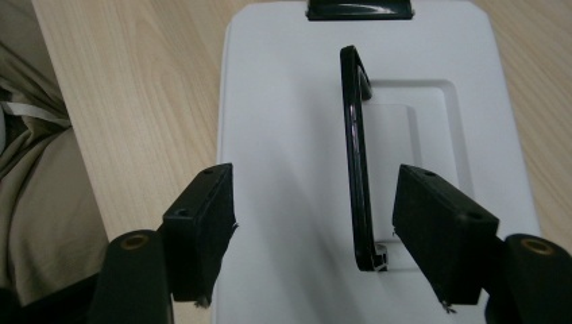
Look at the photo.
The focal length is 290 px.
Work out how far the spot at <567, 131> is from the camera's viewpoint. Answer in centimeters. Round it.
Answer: 20 cm
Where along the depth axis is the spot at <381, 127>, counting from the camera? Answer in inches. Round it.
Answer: 7 in
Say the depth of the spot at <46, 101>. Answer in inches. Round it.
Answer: 14 in
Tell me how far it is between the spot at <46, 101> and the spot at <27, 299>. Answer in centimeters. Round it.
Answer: 22 cm
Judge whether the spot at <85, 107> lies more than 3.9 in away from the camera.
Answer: Yes
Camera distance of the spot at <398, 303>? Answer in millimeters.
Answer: 154 mm
